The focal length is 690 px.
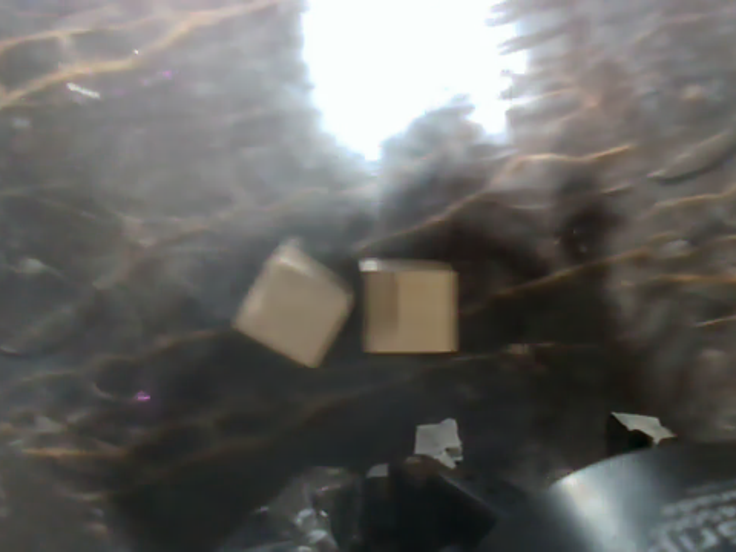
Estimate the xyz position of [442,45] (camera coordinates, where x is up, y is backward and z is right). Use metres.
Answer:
(0.085, -0.255, 0.027)

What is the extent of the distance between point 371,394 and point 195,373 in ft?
0.225

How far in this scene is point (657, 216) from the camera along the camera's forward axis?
0.877 feet

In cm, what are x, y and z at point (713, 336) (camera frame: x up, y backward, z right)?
(-2.5, -27.6, 14.1)

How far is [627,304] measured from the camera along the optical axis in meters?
0.273

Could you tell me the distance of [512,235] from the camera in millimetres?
267

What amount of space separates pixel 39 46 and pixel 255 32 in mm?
75

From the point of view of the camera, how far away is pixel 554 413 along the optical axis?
279 millimetres

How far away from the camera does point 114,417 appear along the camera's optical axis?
27.4 cm

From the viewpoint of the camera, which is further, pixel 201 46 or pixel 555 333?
pixel 555 333

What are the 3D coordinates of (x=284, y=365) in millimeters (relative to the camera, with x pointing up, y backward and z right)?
(-35, -273, -33)

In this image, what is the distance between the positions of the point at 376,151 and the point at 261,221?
5.1 cm

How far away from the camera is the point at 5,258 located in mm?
263

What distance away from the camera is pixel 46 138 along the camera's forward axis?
25.7cm

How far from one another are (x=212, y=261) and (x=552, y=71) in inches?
5.76

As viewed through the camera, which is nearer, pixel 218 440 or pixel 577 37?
pixel 577 37

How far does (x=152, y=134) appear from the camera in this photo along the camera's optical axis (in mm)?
258

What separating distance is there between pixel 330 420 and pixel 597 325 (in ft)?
0.372

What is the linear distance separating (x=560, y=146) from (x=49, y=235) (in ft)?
0.631

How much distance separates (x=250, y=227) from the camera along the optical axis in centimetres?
26.4
